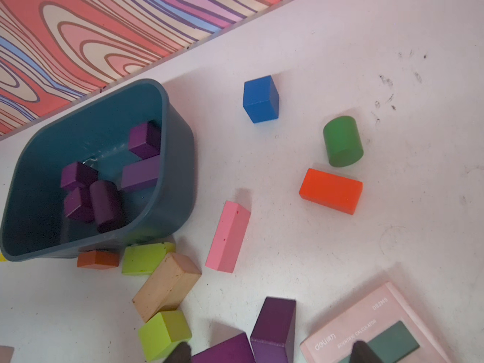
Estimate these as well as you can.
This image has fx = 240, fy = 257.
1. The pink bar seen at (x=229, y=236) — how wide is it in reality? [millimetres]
28 mm
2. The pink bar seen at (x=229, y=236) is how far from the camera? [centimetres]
22.7 cm
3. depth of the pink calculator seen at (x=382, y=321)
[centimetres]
17.4 cm
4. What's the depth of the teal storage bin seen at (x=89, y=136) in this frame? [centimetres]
33.3 cm
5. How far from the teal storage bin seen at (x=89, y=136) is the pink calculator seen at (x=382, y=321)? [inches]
15.8 in
